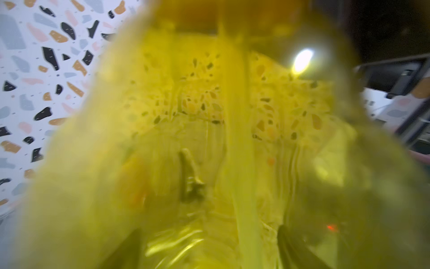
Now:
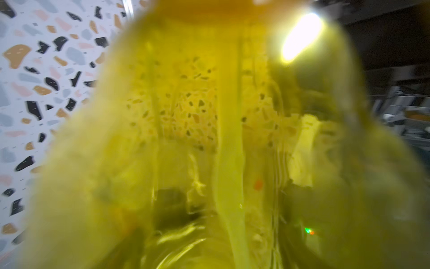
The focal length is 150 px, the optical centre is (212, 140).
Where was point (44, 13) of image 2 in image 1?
out of view
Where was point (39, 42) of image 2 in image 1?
out of view
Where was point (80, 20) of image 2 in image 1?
out of view
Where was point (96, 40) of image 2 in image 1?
out of view
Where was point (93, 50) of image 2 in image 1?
out of view
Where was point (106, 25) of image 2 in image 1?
out of view
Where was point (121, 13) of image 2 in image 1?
out of view
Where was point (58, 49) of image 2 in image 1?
out of view
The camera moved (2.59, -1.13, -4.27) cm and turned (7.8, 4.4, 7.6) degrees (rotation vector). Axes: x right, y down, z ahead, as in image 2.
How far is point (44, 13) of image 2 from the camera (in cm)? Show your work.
Match in image 1: out of view, so can't triangulate
Depth by eye ≈ 47.1 cm
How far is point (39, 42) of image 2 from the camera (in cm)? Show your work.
Match in image 1: out of view, so can't triangulate
Depth by eye ≈ 46.8 cm
